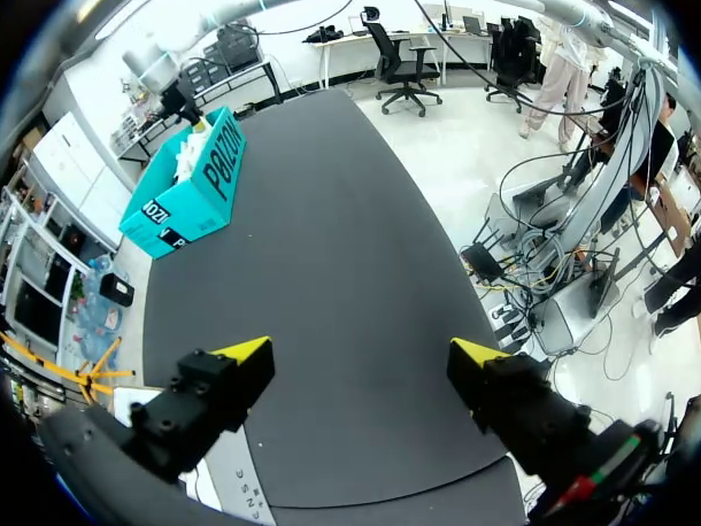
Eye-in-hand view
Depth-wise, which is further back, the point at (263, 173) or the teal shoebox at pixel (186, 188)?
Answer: I think the point at (263, 173).
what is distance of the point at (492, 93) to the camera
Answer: Estimated at 1853mm.
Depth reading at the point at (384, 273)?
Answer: It's roughly 379mm from the lens.
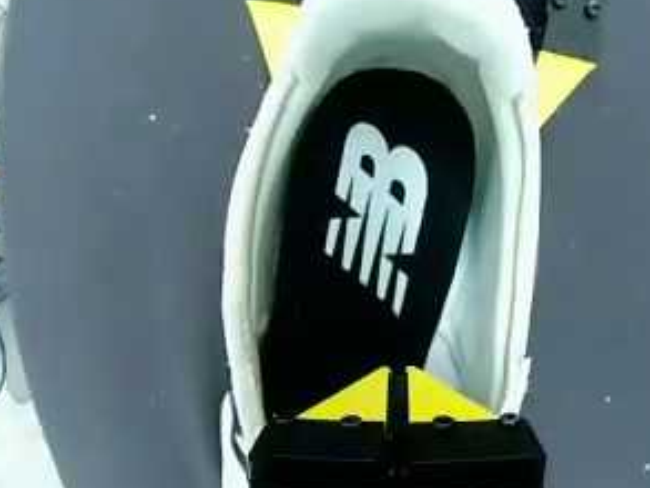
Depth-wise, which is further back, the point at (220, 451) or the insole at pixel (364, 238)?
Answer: I think the point at (220, 451).
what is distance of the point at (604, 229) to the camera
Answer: Estimated at 179mm.
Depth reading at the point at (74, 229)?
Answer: It's roughly 213mm from the lens.
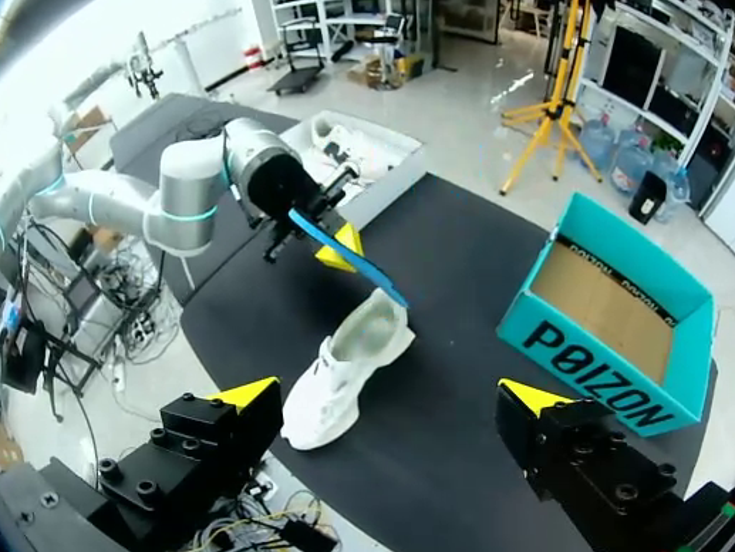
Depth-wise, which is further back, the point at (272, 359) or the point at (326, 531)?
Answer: I think the point at (326, 531).
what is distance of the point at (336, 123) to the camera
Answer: Estimated at 780mm.
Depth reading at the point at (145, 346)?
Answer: It's roughly 1435mm from the lens.
